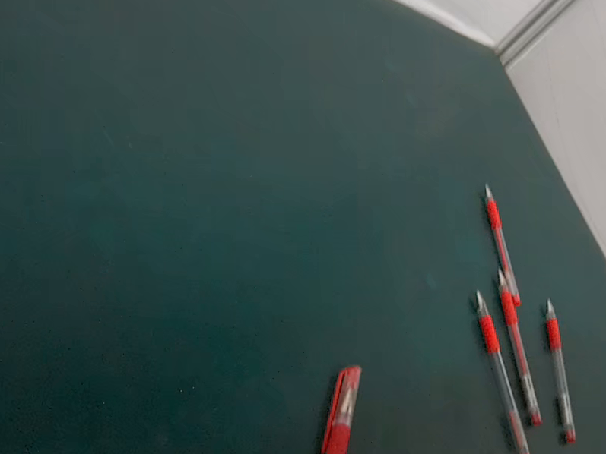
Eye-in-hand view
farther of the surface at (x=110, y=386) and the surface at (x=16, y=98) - the surface at (x=16, y=98)
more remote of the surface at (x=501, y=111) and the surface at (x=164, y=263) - the surface at (x=501, y=111)
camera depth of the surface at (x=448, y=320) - 393 mm
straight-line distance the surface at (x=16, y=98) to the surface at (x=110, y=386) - 147 mm
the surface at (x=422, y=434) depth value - 326 mm
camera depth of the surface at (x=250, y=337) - 303 mm
